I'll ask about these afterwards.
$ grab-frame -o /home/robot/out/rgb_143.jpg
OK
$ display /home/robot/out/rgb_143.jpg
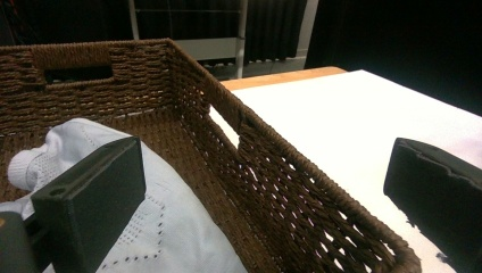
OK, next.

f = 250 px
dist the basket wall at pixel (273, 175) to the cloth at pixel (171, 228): 3.4 inches.
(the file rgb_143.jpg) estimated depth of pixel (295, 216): 6.9 inches.
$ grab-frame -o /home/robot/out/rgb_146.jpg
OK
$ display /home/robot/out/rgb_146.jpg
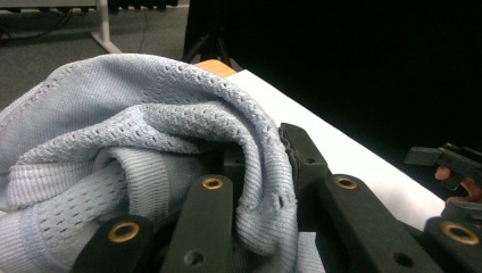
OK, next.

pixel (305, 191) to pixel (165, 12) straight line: 104.4 inches.
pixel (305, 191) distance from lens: 3.1 inches.
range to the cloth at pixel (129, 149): 3.4 inches.
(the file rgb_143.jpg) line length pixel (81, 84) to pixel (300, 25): 104.1 inches.
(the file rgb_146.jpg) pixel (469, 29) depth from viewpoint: 24.5 inches.
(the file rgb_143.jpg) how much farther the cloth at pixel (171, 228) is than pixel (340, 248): 1.6 inches.
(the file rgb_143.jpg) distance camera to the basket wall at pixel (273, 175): 7.5 inches.
